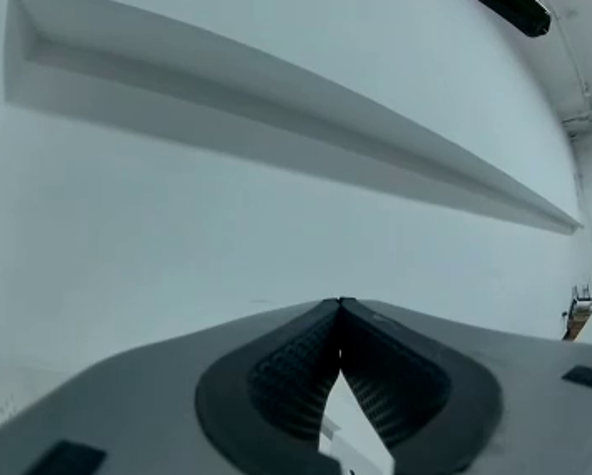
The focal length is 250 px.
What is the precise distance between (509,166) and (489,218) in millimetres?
277

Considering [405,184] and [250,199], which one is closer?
[250,199]

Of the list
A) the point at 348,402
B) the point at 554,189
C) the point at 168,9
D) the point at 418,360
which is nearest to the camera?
the point at 418,360

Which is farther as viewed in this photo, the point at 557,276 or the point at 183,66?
the point at 557,276

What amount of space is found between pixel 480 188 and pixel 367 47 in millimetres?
881

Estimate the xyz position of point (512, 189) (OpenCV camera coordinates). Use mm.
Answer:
(1083, -192, 984)

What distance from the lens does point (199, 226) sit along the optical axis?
1.572 feet

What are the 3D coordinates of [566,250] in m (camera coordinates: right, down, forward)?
(3.062, 0.337, 2.005)

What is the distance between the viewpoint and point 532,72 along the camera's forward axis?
4.695ft

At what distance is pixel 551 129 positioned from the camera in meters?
1.520

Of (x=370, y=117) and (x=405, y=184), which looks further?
(x=405, y=184)

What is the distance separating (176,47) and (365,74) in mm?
380

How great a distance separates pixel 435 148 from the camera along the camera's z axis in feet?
2.147

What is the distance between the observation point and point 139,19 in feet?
0.921

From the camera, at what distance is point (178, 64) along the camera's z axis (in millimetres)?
402

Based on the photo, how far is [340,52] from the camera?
41.8 cm

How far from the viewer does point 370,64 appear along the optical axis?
0.455 metres

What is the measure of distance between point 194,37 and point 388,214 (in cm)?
63.0

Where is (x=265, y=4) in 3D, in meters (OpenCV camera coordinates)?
(-0.073, -0.419, 0.343)

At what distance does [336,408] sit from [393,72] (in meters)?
0.853

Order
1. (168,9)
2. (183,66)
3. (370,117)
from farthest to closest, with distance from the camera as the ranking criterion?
(370,117), (183,66), (168,9)

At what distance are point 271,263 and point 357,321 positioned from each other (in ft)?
1.482

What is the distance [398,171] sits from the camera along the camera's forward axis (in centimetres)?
70.8
